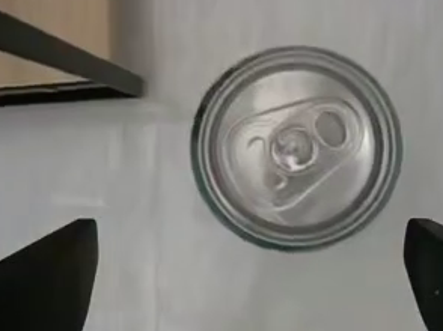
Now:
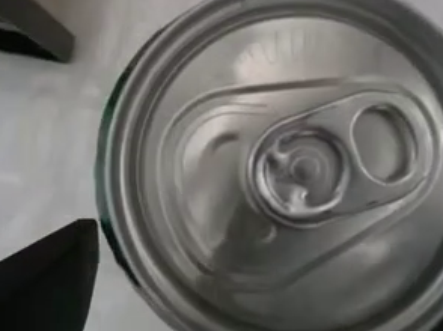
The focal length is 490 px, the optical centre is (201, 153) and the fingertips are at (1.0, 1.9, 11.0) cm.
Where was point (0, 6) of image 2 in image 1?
[100, 77]
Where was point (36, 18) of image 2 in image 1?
[119, 75]
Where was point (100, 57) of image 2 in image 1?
[162, 86]
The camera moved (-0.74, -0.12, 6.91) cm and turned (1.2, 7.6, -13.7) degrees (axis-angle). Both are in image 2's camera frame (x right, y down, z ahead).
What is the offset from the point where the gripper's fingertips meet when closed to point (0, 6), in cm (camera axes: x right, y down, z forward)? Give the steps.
In image 1: (100, 77)
Lens distortion: small
Corrected for the turn = (100, 77) rotated by (-1.2, -7.6, 13.7) degrees = (52, 55)
Parallax in x = 52 - 0 = 52 px
Pixels from centre = 52 - 201 = -149 px
Depth = (focal length * move right - pixels from centre * move ahead) / parallax = (490 * (-0.74) - (-149) * 6.91) / 52 = (-362.6 - (-1029.59)) / 52 = 666.99 / 52 = 12.8 cm
Right of the camera = (x - centre x) * depth / focal length = (0 - 201) * 12.8 / 490 = -5.3 cm
Down from the camera = (y - centre y) * depth / focal length = (6 - 153) * 12.8 / 490 = -3.8 cm
Offset = (right, down, depth) - fingertips = (-5.3, -3.8, 12.8) - (1.0, 1.9, 11.0) = (-6.3, -5.7, 1.8) cm
Between the fingers? no
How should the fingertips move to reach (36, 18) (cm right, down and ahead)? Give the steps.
In image 1: (119, 75)
Lens distortion: small
Corrected for the turn = (119, 75) rotated by (-1.2, -7.6, 13.7) degrees = (72, 58)
Parallax in y = 58 - 18 = 40 px
Pixels from centre = 58 - 153 = -95 px
Depth = (focal length * move down - pixels from centre * move ahead) / parallax = (490 * (-0.12) - (-95) * 6.91) / 40 = (-58.8 - (-656.45)) / 40 = 597.65 / 40 = 14.9 cm
Right of the camera = (x - centre x) * depth / focal length = (36 - 201) * 14.9 / 490 = -5.0 cm
Down from the camera = (y - centre y) * depth / focal length = (18 - 153) * 14.9 / 490 = -4.1 cm
Offset = (right, down, depth) - fingertips = (-5.0, -4.1, 14.9) - (1.0, 1.9, 11.0) = (-6.0, -6.0, 3.9) cm
Between the fingers? no
